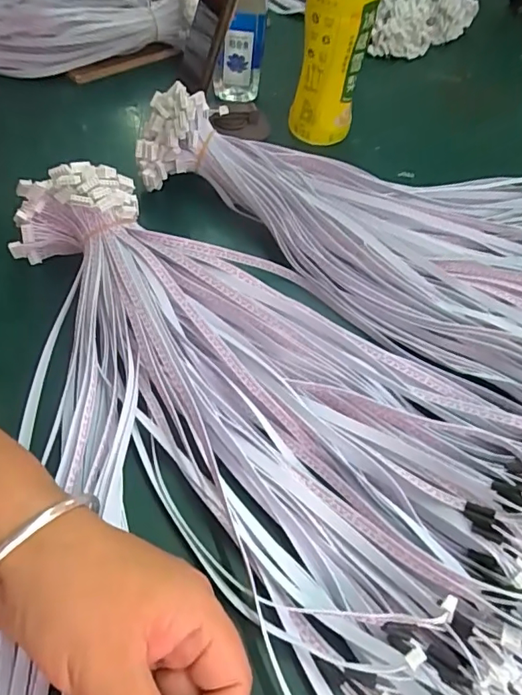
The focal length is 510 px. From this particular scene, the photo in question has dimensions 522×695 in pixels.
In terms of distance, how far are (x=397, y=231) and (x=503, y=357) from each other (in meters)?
0.13

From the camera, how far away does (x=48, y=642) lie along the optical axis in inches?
7.30

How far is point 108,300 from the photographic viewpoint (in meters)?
0.34

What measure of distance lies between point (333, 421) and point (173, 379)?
0.327 ft

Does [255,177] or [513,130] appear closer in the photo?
[255,177]

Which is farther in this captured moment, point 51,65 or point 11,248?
point 51,65

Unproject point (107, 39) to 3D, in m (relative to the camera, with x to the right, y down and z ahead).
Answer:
(-0.183, -0.368, 0.583)

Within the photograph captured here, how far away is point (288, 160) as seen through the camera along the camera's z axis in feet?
1.49

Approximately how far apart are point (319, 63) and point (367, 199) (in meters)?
0.14

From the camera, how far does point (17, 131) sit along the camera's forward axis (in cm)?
58.2

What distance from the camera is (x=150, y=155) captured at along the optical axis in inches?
16.86

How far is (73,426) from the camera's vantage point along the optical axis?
0.30m

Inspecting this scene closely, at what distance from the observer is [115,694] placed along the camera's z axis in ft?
0.60

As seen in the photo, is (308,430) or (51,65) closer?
(308,430)

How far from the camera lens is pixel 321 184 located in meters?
0.43

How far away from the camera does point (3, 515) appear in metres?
0.21

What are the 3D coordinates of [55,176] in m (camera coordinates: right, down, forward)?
(-0.144, -0.120, 0.348)

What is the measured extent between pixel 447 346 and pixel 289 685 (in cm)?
23.3

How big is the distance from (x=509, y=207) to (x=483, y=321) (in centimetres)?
14.9

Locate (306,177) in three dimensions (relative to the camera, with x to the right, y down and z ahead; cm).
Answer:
(3.9, -14.9, 43.6)

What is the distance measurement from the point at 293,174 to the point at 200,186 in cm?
8.9

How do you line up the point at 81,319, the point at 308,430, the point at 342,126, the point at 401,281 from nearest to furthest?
the point at 308,430
the point at 81,319
the point at 401,281
the point at 342,126

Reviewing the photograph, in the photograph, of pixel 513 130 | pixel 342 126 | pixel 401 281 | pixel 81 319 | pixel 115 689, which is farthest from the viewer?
pixel 513 130
